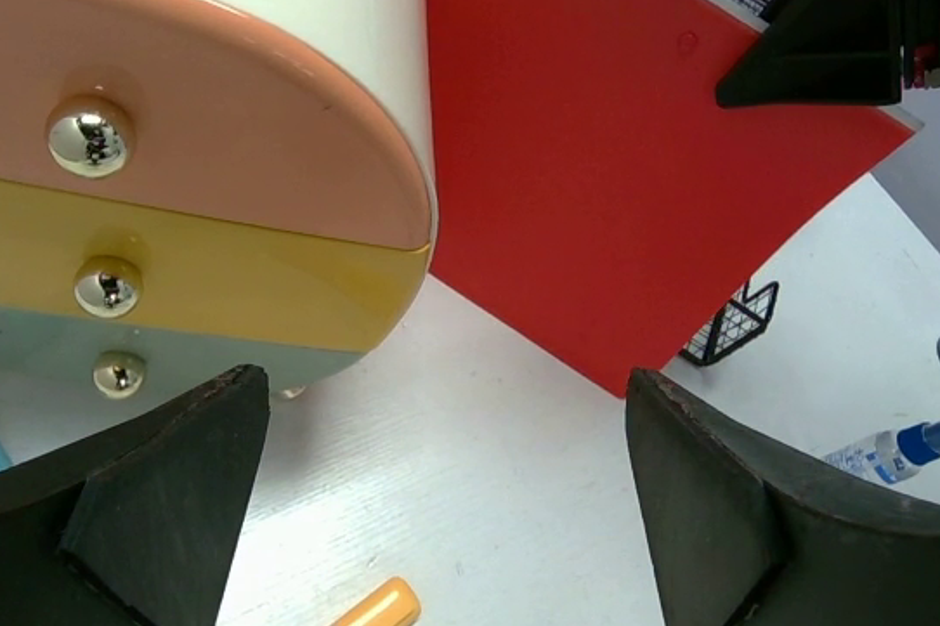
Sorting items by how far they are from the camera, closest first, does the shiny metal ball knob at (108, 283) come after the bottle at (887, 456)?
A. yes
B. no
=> B. no
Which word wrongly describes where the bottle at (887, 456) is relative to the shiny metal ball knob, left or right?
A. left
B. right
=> A. left
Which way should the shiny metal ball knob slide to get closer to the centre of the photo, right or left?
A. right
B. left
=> A. right
